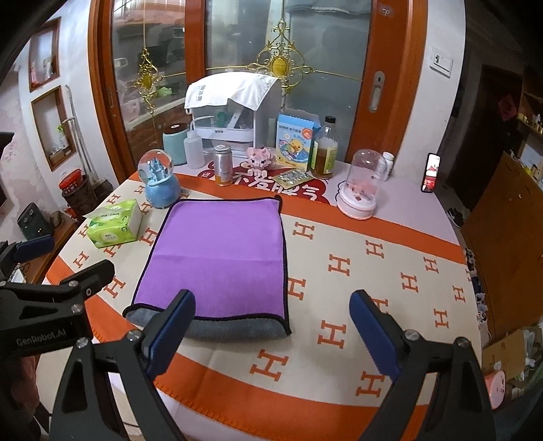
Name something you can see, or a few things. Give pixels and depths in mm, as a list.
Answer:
- purple towel (221, 254): 413 mm
- cloth-covered table (339, 237): 467 mm

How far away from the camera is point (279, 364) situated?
0.278 metres

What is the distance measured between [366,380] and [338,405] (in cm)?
6.3

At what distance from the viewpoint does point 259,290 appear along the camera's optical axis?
36.4 cm

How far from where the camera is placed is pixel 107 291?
0.327 metres

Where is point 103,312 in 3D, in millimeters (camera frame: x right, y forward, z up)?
(-343, 293, -161)

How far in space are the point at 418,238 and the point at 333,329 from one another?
372 millimetres

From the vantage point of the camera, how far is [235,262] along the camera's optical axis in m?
0.402

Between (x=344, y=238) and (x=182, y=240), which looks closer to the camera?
(x=182, y=240)

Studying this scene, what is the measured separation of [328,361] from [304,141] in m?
0.575

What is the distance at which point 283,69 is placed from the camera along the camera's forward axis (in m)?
0.571

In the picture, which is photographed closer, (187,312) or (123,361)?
(123,361)

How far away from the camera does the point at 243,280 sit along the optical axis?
0.377 meters

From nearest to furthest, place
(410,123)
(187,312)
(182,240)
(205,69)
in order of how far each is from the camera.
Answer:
(187,312) < (182,240) < (410,123) < (205,69)

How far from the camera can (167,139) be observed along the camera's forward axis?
59.4cm

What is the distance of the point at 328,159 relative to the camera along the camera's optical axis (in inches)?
22.77

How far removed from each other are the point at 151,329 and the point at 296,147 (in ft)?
2.092

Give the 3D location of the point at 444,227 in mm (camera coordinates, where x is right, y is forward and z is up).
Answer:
(573, 518, 18)
